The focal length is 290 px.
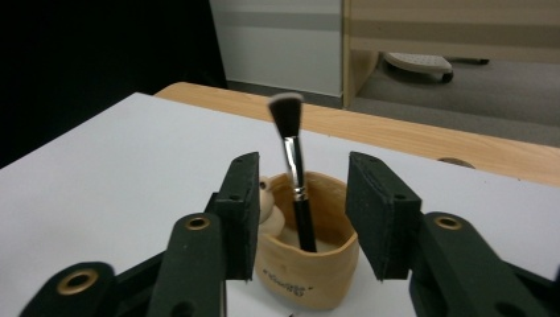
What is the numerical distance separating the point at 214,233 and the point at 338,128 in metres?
0.37

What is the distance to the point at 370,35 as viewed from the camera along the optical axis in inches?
51.00

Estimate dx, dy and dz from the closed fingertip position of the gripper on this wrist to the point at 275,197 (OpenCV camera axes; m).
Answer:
(-0.012, 0.023, 0.107)

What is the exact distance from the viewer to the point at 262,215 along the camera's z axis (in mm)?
173

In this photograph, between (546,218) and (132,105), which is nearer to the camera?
(546,218)

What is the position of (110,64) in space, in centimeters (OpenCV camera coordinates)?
(-72.0, -40.2, 121.5)

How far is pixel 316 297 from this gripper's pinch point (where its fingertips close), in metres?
0.12

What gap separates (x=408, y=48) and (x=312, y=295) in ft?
4.39

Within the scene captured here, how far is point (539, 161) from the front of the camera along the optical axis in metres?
0.32

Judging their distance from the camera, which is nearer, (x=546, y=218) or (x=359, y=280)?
(x=359, y=280)

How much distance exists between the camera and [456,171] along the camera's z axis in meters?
0.30

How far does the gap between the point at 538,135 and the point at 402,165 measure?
1.35 metres

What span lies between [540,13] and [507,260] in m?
1.21

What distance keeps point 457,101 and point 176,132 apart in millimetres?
1546

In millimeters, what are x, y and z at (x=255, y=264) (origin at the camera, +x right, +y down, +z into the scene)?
(-18, 81, 219)

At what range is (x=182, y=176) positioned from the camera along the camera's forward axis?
1.145 ft

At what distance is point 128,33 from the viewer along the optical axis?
1.25m

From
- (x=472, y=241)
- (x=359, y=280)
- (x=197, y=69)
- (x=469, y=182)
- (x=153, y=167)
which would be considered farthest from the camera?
(x=197, y=69)

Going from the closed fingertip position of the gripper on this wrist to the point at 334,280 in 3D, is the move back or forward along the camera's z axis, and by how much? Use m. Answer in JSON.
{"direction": "forward", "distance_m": 0.071}

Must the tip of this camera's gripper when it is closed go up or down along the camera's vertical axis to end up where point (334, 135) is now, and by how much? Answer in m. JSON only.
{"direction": "up", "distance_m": 0.039}

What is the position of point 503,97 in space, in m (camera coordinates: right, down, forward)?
(1.161, -0.317, 1.471)

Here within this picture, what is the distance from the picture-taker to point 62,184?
36.6 centimetres

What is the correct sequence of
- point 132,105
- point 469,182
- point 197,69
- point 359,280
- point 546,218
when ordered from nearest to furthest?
1. point 359,280
2. point 546,218
3. point 469,182
4. point 132,105
5. point 197,69

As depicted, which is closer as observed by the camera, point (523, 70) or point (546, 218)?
point (546, 218)

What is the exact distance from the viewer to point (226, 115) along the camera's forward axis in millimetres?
446

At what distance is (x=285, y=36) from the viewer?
1.43 meters

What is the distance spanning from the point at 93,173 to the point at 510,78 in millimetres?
2026
